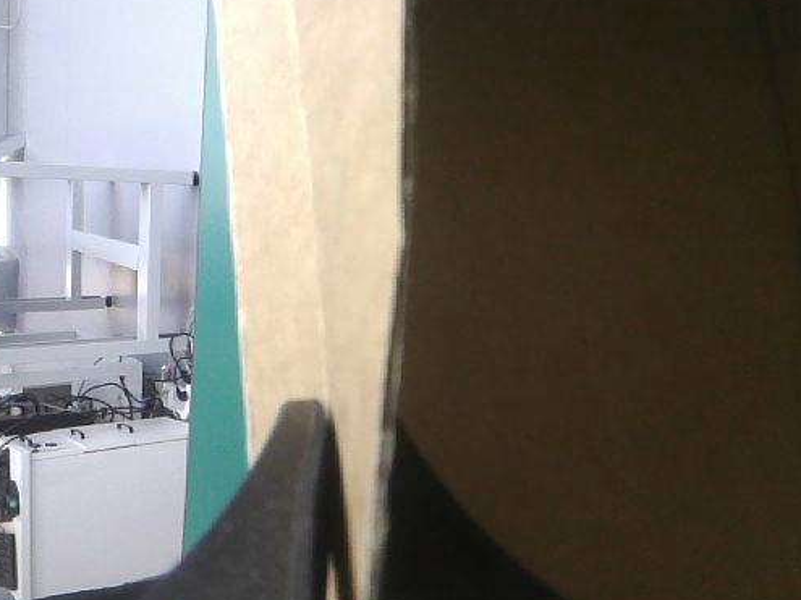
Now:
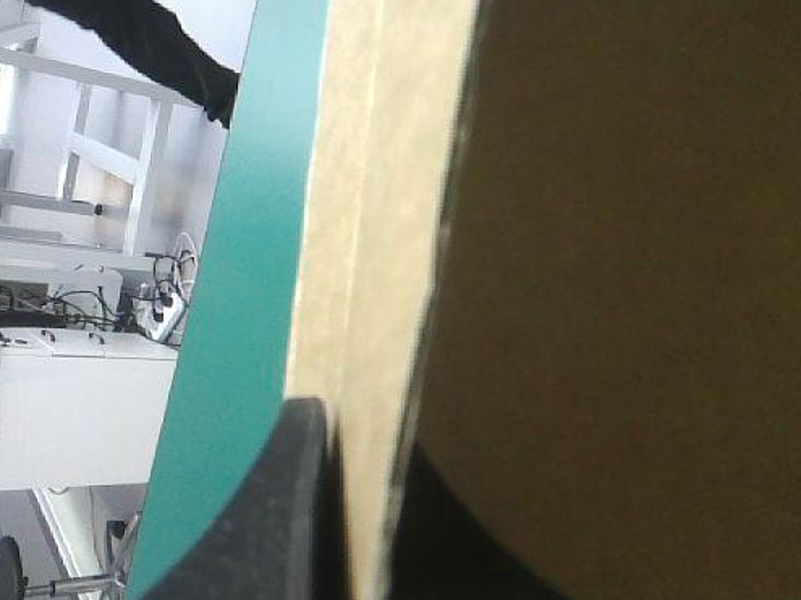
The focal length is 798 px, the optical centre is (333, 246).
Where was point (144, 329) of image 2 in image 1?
[171, 410]
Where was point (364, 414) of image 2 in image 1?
moved
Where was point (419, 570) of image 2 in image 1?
on the gripper
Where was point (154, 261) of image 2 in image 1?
[170, 341]
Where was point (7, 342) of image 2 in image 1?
[37, 447]
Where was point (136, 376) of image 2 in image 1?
[171, 457]
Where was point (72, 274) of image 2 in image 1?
[92, 369]
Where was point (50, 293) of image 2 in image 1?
[74, 392]
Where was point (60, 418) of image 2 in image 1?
[102, 514]
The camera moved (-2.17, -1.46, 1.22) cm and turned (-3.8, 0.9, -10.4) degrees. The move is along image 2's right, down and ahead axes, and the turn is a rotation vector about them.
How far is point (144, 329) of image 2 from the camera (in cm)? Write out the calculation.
Same point in image 1: (171, 410)
Lens distortion: small
With the camera's turn undone = (171, 410) rotated by (3.8, -0.9, 10.4) degrees = (138, 324)
Disparity in x = 138 - 144 = -6 px, too small to triangulate
Depth by eye ~ 266.9 cm
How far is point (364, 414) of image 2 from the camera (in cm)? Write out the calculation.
Same point in image 1: it moved, so can't triangulate
Depth by eye ~ 8.8 cm
